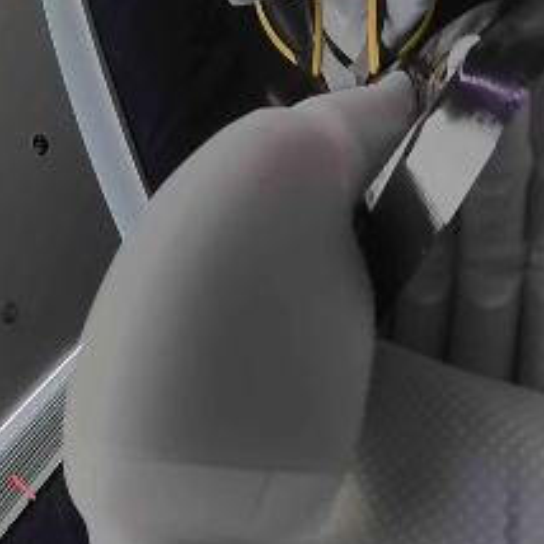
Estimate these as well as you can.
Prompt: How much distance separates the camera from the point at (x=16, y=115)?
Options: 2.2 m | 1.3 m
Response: 1.3 m

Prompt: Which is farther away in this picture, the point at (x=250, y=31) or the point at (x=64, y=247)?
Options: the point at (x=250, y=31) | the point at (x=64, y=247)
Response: the point at (x=64, y=247)

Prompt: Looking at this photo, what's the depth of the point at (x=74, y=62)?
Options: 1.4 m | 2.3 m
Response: 1.4 m

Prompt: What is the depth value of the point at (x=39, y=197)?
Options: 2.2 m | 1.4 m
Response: 1.4 m

